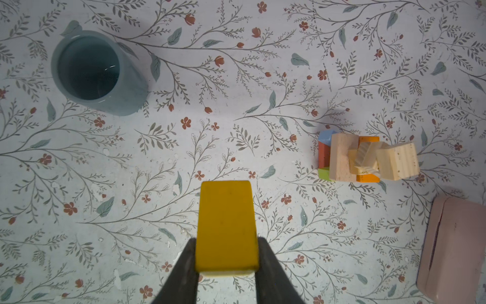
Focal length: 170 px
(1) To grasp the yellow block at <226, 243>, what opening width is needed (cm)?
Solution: About 2.9 cm, judging by the image.
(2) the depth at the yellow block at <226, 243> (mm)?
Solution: Roughly 82 mm.
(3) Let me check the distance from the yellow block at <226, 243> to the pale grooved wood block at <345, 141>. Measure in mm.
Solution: It's about 216 mm.
